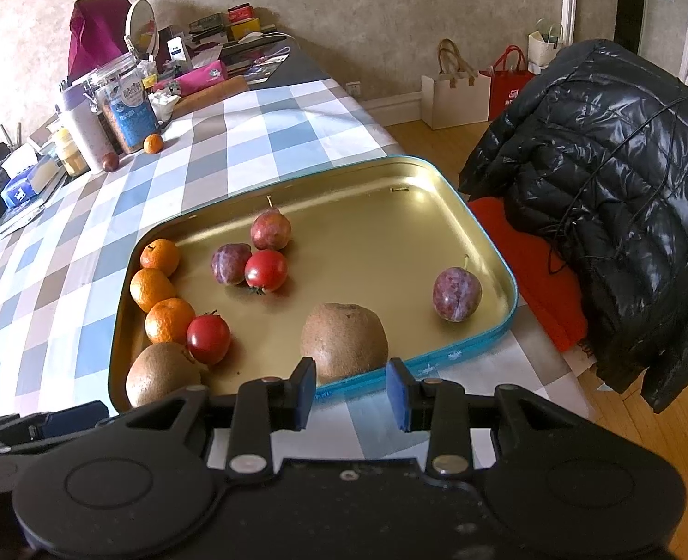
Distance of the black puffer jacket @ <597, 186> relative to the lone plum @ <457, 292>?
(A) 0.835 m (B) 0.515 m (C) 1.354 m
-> (B) 0.515 m
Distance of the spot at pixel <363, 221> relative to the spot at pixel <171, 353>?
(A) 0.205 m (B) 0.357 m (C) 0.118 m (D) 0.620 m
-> (A) 0.205 m
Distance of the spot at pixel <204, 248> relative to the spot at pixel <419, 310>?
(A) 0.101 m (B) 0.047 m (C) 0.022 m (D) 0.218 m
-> (D) 0.218 m
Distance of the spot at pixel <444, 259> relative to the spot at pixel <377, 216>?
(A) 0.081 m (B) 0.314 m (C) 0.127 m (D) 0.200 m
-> (A) 0.081 m
